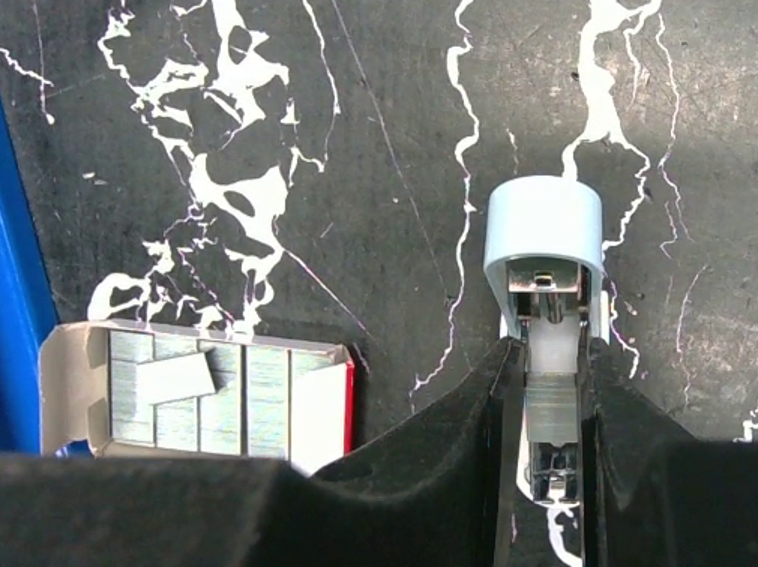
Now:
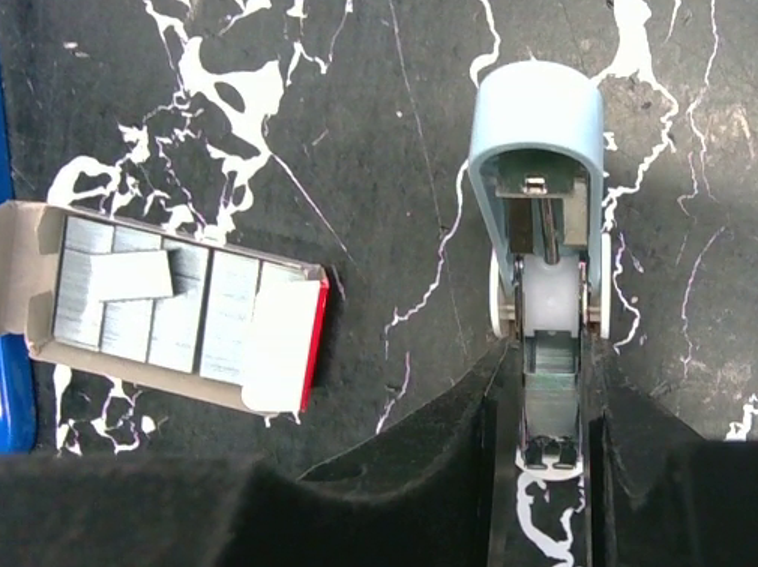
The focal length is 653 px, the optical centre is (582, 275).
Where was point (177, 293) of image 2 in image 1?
[219, 388]
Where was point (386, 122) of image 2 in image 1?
[384, 209]
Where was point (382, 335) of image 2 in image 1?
[407, 399]
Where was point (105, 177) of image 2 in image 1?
[137, 289]
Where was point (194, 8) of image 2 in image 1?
[196, 127]
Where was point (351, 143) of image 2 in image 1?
[356, 231]
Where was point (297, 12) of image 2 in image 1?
[290, 120]
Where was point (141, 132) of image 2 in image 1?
[164, 245]
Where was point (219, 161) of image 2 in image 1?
[238, 262]
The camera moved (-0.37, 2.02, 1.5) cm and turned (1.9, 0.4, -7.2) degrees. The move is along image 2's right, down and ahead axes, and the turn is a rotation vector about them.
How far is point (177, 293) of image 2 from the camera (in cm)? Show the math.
Same point in image 1: (219, 388)
Lens distortion: small
Without the rotation = (219, 388) rotated by (-1.9, -0.4, 7.2) degrees = (198, 364)
Disparity in y = 364 − 293 = 71 px
Pixels from centre = 364 − 275 = 89 px
Depth = (focal length × move down − pixels from centre × move ahead) ÷ disparity = (653 × 2.02 − 89 × 1.5) ÷ 71 = (1319.06 − 133.5) ÷ 71 = 1185.56 ÷ 71 = 16.7 cm
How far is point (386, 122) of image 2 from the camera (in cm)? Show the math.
Same point in image 1: (384, 209)
Lens distortion: small
Without the rotation = (384, 209) rotated by (-1.9, -0.4, 7.2) degrees = (388, 206)
Disparity in y = 206 − 122 = 84 px
Pixels from centre = 206 − 275 = -69 px
Depth = (focal length × move down − pixels from centre × move ahead) ÷ disparity = (653 × 2.02 − (-69) × 1.5) ÷ 84 = (1319.06 − (-103.5)) ÷ 84 = 1422.56 ÷ 84 = 16.9 cm
